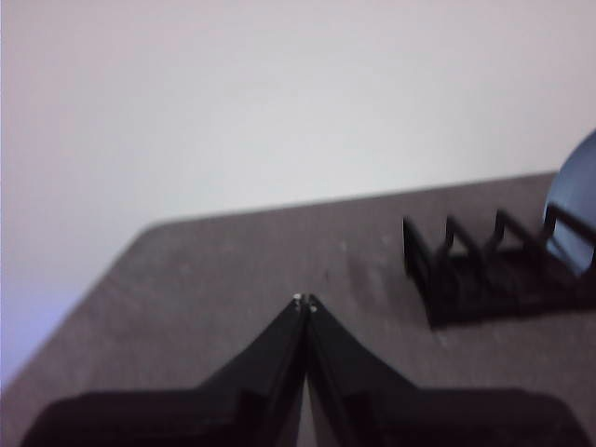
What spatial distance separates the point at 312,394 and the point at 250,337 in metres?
0.374

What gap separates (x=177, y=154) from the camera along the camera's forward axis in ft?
2.587

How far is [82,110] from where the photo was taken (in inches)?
29.66

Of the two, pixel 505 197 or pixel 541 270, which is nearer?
pixel 541 270

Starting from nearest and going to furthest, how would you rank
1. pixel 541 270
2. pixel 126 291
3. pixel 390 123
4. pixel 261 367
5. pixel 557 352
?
pixel 261 367, pixel 557 352, pixel 541 270, pixel 126 291, pixel 390 123

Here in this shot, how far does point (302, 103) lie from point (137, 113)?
0.295 metres

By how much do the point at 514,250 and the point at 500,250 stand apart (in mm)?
16

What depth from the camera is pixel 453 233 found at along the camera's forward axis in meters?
0.497

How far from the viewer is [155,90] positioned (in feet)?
2.445

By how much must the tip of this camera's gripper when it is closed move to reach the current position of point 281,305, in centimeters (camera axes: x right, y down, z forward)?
(-2.8, 7.4, 38.8)

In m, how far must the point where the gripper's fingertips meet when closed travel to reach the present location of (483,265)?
0.348

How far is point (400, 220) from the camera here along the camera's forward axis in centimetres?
69.9

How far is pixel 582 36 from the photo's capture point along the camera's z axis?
713 millimetres

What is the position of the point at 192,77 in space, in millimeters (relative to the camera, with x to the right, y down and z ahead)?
(-196, -255, 739)

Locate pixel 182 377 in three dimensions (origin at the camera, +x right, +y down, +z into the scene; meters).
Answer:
(-0.123, 0.155, 0.427)

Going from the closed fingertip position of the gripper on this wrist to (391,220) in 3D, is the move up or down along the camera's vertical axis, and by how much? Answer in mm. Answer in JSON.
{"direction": "up", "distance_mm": 34}

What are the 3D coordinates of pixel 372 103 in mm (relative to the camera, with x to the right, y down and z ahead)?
(120, -216, 759)

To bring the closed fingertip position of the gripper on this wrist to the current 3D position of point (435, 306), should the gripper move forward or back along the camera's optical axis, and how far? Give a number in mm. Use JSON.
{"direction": "forward", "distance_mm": 294}

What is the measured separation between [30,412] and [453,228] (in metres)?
0.483

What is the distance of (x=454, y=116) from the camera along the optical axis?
30.40 inches

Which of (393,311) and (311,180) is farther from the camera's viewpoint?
(311,180)

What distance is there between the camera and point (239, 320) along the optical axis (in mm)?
503

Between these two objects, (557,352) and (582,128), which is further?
(582,128)

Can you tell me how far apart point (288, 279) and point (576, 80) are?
24.58 inches

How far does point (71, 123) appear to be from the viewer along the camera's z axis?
2.496 ft

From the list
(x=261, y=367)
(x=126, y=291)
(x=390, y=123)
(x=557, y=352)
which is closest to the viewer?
(x=261, y=367)

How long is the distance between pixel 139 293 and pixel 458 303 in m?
0.422
